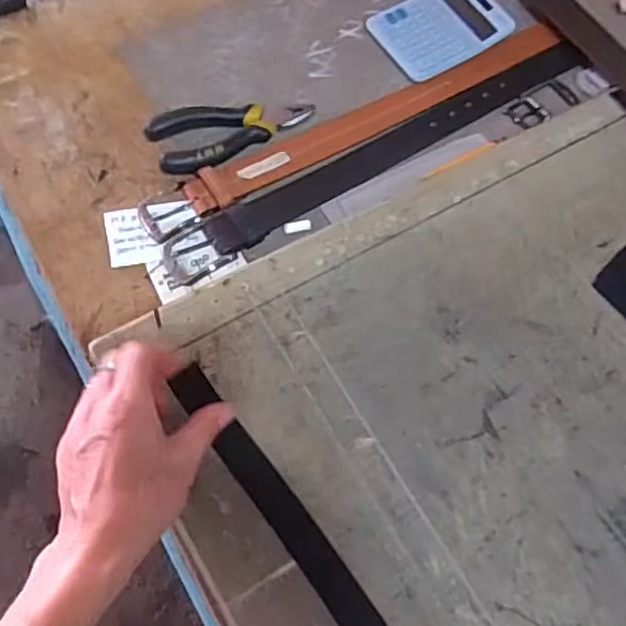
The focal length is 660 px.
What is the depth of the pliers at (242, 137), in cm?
61.2
